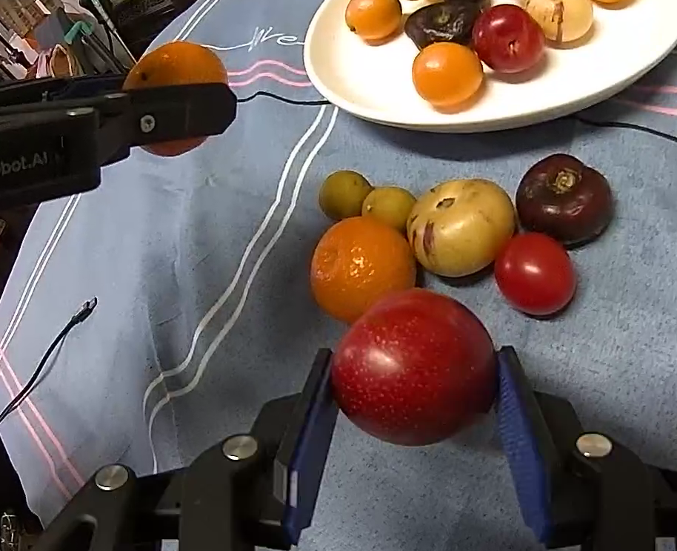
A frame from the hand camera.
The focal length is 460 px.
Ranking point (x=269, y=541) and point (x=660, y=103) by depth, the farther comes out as point (x=660, y=103).
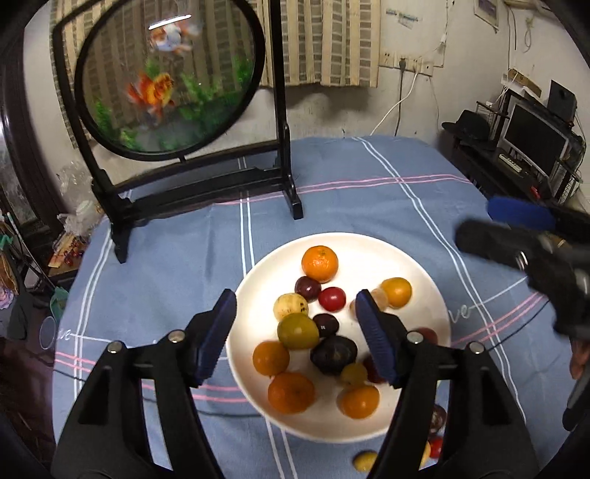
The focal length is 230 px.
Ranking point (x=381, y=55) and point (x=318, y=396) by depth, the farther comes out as point (x=381, y=55).
